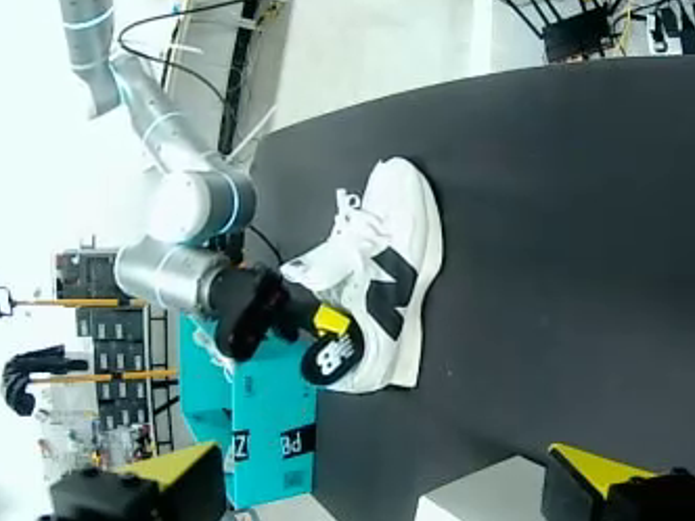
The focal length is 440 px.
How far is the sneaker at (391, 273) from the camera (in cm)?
50.3
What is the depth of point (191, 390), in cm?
99.4
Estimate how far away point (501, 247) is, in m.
0.45
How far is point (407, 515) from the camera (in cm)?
56.6
